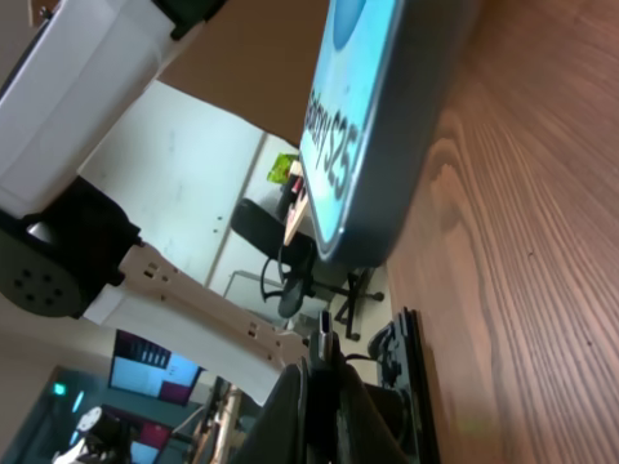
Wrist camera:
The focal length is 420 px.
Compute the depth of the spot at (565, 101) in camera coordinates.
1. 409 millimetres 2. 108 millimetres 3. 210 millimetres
1. 409 millimetres
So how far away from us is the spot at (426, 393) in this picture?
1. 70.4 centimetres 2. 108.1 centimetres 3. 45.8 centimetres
3. 45.8 centimetres
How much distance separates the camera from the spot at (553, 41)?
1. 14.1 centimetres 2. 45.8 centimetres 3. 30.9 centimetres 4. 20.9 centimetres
2. 45.8 centimetres
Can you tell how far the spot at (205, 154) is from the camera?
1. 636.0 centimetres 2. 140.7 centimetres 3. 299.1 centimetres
3. 299.1 centimetres
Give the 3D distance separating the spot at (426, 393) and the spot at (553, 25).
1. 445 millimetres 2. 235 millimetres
1. 445 millimetres
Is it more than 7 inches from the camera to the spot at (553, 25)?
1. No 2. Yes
2. Yes
